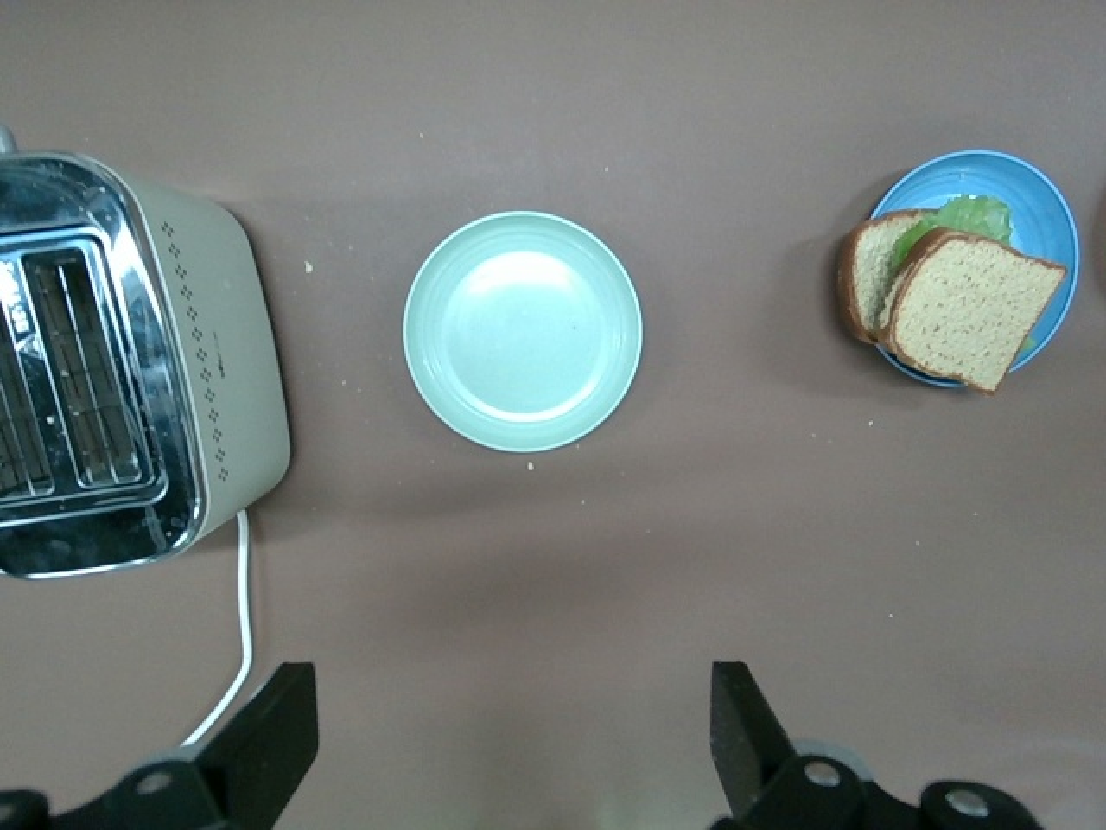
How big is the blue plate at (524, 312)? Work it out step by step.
Physical span: about 20.0 cm
Opposite edges: (438, 416), (607, 247)
Apparent span = sqrt((607 - 438)^2 + (416 - 247)^2) = 239 px
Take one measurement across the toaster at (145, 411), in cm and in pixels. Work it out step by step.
Physical span: about 23.4 cm
Opposite edges: (145, 182), (145, 562)
Apparent span = 562 - 182 = 380 px
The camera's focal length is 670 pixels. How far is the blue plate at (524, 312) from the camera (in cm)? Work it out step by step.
Distance from the camera = focal length * physical span / apparent span = 670 * 20.0 / 239 = 56.1 cm
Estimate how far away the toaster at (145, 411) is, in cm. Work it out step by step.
Distance from the camera = focal length * physical span / apparent span = 670 * 23.4 / 380 = 41.3 cm
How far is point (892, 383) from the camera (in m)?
0.608
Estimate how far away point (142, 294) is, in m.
0.386
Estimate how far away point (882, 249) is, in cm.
54.4
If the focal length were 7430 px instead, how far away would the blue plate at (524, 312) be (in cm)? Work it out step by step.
Distance from the camera = focal length * physical span / apparent span = 7430 * 20.0 / 239 = 621.8 cm
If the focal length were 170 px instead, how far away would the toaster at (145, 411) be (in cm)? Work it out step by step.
Distance from the camera = focal length * physical span / apparent span = 170 * 23.4 / 380 = 10.5 cm
